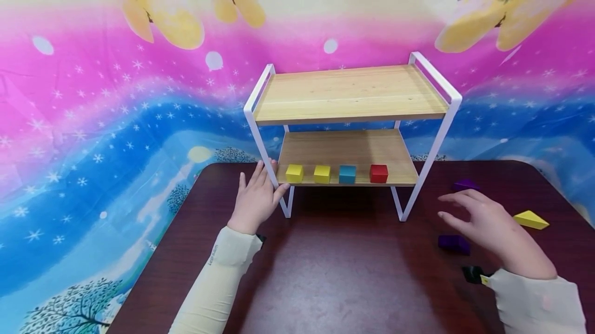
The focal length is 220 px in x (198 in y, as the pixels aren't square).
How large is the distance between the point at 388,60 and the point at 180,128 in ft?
1.873

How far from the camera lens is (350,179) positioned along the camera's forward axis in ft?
1.393

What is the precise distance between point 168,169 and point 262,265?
382 millimetres

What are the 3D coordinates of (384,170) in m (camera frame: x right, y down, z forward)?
(0.171, 0.008, 0.416)

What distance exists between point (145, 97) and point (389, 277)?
72.2cm

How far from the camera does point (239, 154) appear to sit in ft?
2.382

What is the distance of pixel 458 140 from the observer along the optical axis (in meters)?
0.613

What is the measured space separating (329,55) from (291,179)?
29.0cm

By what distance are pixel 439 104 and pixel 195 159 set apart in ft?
2.227

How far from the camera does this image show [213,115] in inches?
22.57

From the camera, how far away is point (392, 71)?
0.416m

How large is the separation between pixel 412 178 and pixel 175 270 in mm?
568

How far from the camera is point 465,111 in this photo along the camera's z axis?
22.11 inches

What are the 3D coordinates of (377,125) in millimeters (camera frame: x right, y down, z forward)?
(211, -118, 556)

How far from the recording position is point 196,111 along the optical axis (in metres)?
0.588

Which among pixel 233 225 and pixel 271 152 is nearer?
pixel 233 225

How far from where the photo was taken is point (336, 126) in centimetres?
58.1

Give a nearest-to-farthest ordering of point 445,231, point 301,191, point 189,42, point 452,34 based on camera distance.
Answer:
point 452,34
point 189,42
point 445,231
point 301,191

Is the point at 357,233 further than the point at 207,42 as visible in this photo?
Yes

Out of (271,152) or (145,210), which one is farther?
(271,152)

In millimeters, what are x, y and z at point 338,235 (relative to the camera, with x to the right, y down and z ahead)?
(106, 183, 525)

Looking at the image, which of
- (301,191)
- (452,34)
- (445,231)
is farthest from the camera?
(301,191)

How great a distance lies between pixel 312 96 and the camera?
1.229 ft
